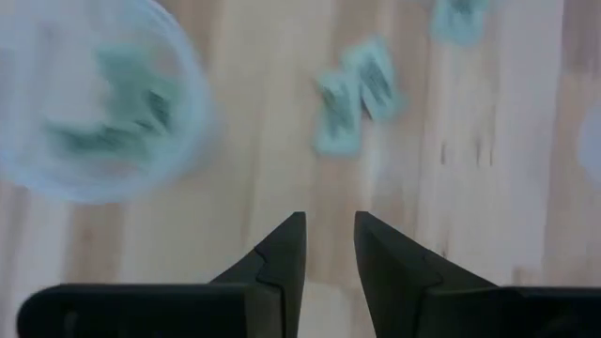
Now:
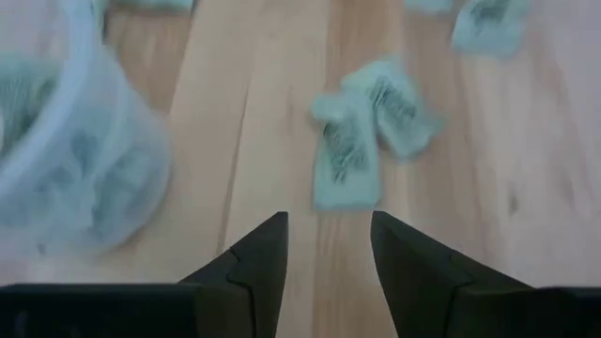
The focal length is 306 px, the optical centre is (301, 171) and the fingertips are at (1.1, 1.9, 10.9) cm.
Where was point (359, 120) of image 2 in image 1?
[349, 92]
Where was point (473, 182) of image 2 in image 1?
[422, 141]
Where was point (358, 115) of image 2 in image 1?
[348, 88]
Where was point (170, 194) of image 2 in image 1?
[214, 139]
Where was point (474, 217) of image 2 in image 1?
[418, 165]
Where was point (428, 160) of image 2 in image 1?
[395, 124]
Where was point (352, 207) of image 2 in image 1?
[340, 153]
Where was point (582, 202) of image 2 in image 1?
[488, 159]
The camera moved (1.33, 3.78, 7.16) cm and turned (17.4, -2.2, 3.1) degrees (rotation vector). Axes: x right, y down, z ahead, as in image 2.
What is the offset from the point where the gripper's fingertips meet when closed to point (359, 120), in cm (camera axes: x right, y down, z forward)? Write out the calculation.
Match in image 1: (349, 92)
Lens distortion: small
Corrected for the turn = (349, 92) rotated by (-17.4, 2.2, -3.1) degrees = (358, 184)
Parallax in y = 184 - 120 = 64 px
Pixels from centre = 184 - 171 = 13 px
Depth = (focal length * move down - pixels from centre * move ahead) / parallax = (306 * 3.78 - 13 * 7.16) / 64 = (1156.68 - 93.08) / 64 = 1063.6 / 64 = 16.6 cm
Right of the camera = (x - centre x) * depth / focal length = (359 - 301) * 16.6 / 306 = 3.1 cm
Down from the camera = (y - centre y) * depth / focal length = (120 - 171) * 16.6 / 306 = -2.8 cm
From the fingertips = (right, down, depth) - fingertips = (3.1, -2.8, 16.6) - (1.1, 1.9, 10.9) = (2.0, -4.7, 5.7) cm
Between the fingers? no
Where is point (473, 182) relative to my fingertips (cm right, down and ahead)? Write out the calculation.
Match in image 1: (422, 141)
Lens distortion: small
Corrected for the turn = (422, 141) rotated by (-17.4, 2.2, -3.1) degrees = (438, 228)
Parallax in y = 228 - 182 = 46 px
Pixels from centre = 228 - 171 = 57 px
Depth = (focal length * move down - pixels from centre * move ahead) / parallax = (306 * 3.78 - 57 * 7.16) / 46 = (1156.68 - 408.12) / 46 = 748.56 / 46 = 16.3 cm
Right of the camera = (x - centre x) * depth / focal length = (473 - 301) * 16.3 / 306 = 9.2 cm
Down from the camera = (y - centre y) * depth / focal length = (182 - 171) * 16.3 / 306 = 0.6 cm
From the fingertips = (right, down, depth) - fingertips = (9.2, 0.6, 16.3) - (1.1, 1.9, 10.9) = (8.1, -1.3, 5.4) cm
Between the fingers? no
